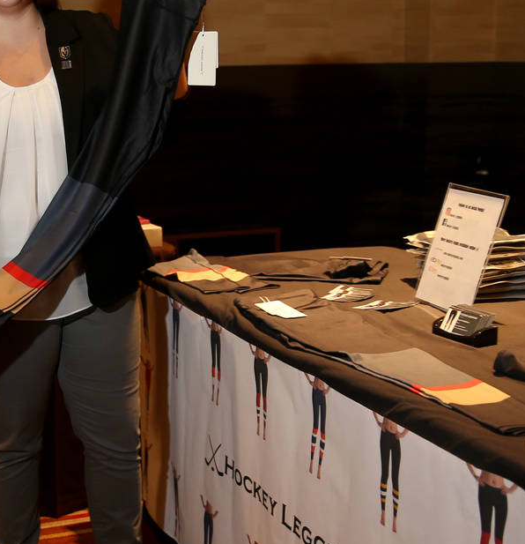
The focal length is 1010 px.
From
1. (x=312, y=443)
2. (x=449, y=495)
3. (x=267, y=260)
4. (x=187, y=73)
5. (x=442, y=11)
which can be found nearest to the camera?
(x=449, y=495)

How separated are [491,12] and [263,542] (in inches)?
125

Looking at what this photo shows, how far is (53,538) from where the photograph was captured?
295 cm

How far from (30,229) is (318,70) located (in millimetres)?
2776

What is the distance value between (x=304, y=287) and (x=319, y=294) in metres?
0.05

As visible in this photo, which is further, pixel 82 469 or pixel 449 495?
pixel 82 469

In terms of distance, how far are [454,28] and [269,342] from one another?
2976 millimetres

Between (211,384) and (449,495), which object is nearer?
(449,495)

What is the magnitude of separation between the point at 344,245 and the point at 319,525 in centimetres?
307

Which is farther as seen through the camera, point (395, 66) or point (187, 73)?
point (395, 66)

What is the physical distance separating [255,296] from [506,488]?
103 cm

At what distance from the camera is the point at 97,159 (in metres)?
2.15

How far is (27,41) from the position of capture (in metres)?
2.24

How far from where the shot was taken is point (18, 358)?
2.27 meters

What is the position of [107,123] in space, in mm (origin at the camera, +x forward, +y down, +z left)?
(2164, -310, 326)

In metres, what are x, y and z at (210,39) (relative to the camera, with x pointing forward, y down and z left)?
(2.22, -0.50, 0.11)

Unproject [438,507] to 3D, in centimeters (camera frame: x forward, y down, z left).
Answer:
(154, 36, -27)

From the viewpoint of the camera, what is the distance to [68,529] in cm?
301

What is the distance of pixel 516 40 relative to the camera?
4.46 metres

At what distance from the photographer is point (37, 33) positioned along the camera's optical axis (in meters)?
2.25

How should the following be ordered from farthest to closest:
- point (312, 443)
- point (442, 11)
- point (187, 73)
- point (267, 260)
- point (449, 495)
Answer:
point (442, 11)
point (267, 260)
point (187, 73)
point (312, 443)
point (449, 495)

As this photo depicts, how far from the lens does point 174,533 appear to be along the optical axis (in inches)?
106

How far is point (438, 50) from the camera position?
4634mm
